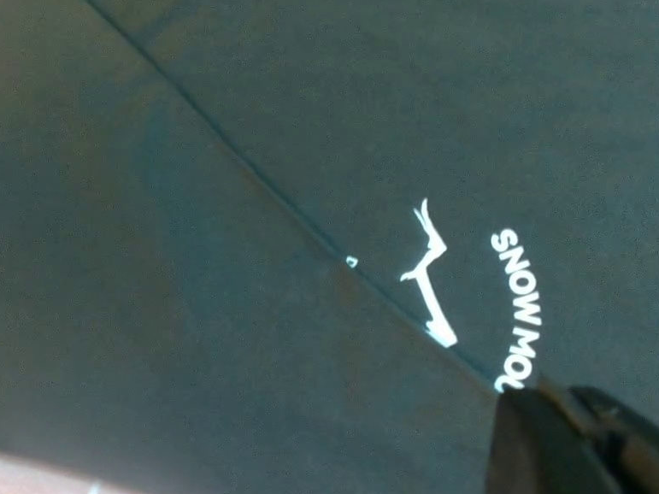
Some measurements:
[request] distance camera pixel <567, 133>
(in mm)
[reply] 302
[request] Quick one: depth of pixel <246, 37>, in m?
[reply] 0.31
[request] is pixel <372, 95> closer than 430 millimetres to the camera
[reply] yes
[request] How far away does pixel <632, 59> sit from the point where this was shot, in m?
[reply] 0.31
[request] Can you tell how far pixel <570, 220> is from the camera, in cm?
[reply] 30
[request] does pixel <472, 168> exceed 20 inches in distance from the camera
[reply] no
